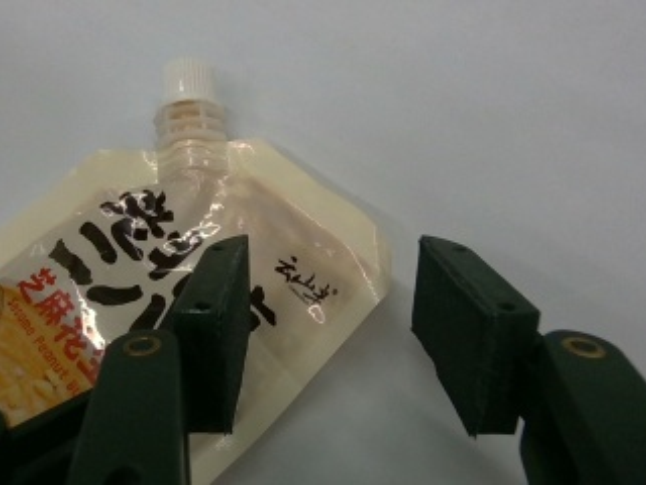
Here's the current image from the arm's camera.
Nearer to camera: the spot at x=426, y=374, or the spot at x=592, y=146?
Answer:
the spot at x=426, y=374
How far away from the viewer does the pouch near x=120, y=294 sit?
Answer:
4.4 in
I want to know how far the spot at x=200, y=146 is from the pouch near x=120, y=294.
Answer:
1.9 in
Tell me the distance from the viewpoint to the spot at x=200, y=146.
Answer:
5.1 in
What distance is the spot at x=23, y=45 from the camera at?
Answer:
6.3 in
